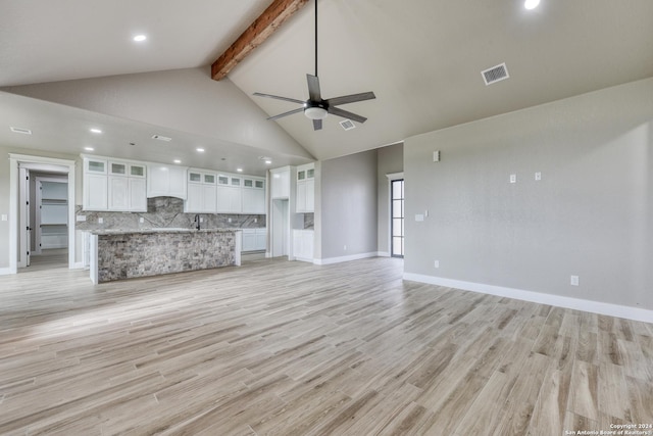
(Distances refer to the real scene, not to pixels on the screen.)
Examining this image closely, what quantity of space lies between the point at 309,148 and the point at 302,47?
8.78 feet

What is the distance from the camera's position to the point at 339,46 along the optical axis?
3.85 m

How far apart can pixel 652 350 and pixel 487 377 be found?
1.76 meters

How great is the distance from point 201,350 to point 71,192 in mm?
6610

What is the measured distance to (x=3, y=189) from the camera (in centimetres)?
564

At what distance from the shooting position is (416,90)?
4105 millimetres

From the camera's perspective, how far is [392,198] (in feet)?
27.7

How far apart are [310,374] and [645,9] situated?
4.39 metres

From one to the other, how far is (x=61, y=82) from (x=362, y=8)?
13.2 ft

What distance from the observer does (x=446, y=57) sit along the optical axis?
3.49 m

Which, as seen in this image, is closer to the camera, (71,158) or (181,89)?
(181,89)

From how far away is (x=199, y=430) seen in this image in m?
1.49

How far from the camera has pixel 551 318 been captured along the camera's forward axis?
323 cm

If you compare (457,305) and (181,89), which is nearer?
(457,305)

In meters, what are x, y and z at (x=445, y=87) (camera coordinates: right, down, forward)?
(1.71, -1.88, 3.90)

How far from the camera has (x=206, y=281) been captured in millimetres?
5027

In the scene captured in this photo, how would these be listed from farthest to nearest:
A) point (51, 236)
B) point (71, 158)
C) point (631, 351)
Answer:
point (51, 236) > point (71, 158) > point (631, 351)

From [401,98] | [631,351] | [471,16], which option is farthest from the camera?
[401,98]

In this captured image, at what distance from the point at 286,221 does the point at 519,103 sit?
656 centimetres

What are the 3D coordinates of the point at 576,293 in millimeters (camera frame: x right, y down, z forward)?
(3260, 983, 3537)

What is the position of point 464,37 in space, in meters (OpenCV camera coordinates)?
(1.62, -2.11, 3.18)

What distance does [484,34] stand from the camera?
121 inches

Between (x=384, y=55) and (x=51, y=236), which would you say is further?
(x=51, y=236)
